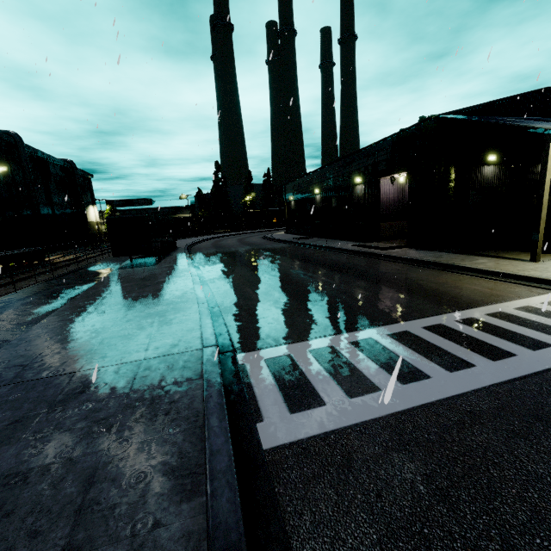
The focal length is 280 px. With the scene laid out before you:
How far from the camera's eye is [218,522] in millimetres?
2615

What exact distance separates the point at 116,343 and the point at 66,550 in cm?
499

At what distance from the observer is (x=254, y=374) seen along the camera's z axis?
5594mm

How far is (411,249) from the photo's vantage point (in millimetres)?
18766

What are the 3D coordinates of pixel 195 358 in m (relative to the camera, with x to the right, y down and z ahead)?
(-1.69, 1.77, 5.86)

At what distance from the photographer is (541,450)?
343 centimetres

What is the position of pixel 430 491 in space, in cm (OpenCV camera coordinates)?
(171, 238, 304)

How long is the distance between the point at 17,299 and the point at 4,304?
90 cm

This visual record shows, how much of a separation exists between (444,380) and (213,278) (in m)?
12.4

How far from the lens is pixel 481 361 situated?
545 centimetres

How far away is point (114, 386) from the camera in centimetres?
506

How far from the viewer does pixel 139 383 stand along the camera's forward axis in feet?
16.7

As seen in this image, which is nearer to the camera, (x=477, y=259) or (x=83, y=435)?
(x=83, y=435)

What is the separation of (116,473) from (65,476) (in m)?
0.62

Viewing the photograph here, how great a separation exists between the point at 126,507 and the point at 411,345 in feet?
19.1

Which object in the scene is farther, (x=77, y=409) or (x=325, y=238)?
(x=325, y=238)

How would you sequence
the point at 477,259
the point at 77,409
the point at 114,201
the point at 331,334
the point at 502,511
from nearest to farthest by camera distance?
the point at 502,511, the point at 77,409, the point at 331,334, the point at 477,259, the point at 114,201

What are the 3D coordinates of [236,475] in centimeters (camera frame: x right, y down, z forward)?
(-44, 225, 309)

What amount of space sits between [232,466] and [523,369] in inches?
213

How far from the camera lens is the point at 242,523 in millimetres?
2598

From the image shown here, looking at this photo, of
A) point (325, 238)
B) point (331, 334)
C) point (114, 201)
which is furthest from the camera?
point (114, 201)

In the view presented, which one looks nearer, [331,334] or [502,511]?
[502,511]

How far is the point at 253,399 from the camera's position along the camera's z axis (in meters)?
4.80
